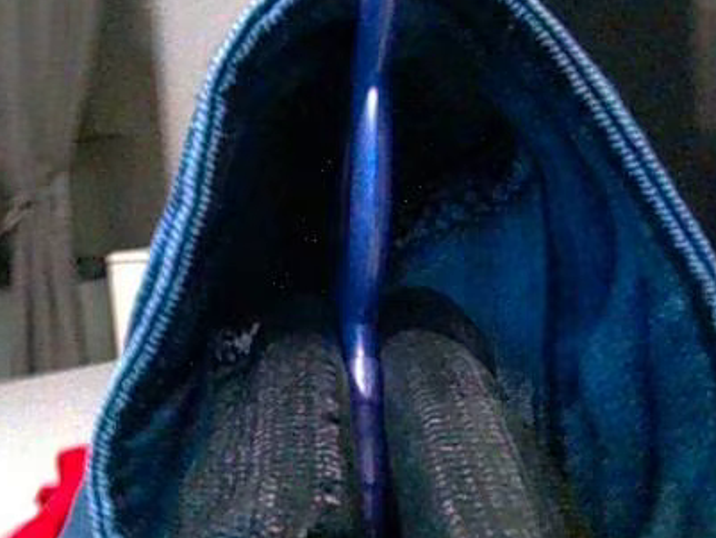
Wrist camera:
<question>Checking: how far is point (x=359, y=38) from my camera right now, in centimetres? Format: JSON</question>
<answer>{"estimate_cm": 8.9}</answer>
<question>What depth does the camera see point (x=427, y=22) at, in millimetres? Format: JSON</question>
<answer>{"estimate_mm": 98}</answer>
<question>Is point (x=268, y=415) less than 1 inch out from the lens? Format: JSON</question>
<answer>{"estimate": false}</answer>
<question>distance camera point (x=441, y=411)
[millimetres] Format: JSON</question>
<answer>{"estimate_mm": 68}</answer>
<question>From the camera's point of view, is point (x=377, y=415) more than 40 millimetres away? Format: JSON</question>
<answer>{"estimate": true}</answer>
